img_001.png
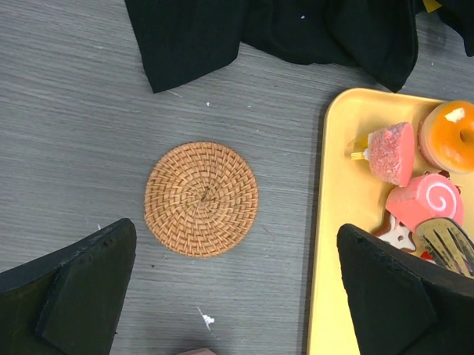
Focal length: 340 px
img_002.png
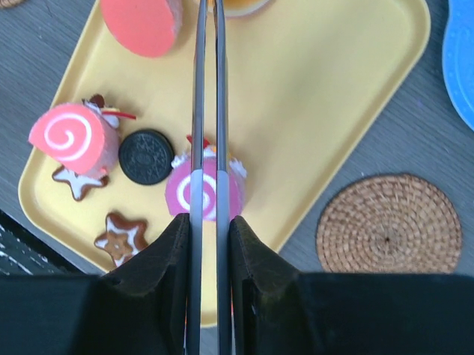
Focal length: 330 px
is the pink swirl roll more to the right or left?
left
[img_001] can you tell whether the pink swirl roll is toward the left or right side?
right
